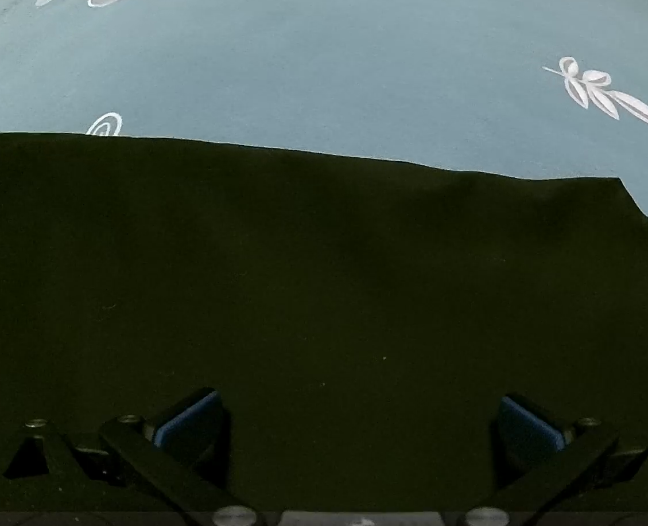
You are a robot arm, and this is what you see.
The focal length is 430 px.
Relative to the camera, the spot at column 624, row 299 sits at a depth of 17.2 centimeters.
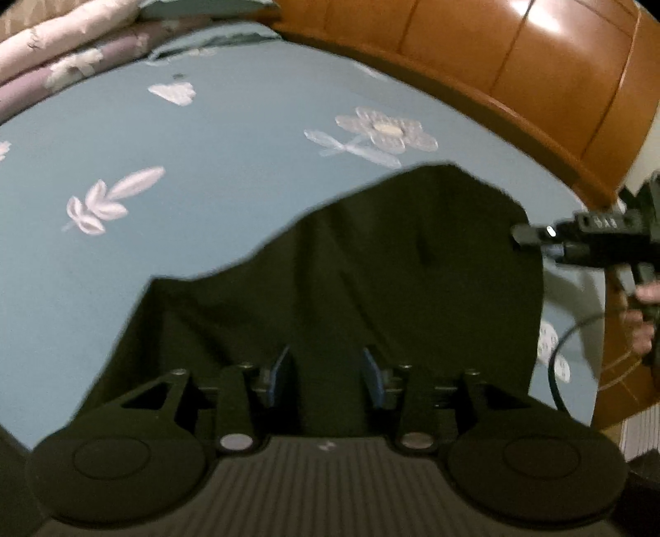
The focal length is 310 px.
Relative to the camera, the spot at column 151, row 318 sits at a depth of 16.8 centimeters.
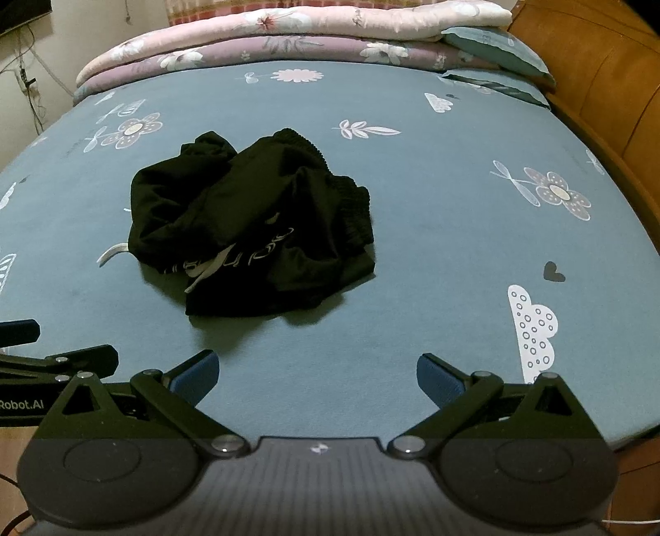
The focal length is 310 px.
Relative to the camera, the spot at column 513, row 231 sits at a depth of 37.8 centimeters.
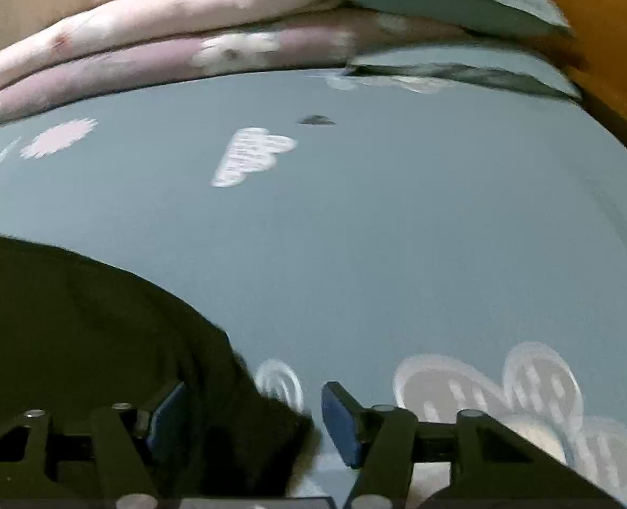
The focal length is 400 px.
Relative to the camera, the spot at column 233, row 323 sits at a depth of 23.4 centimeters.
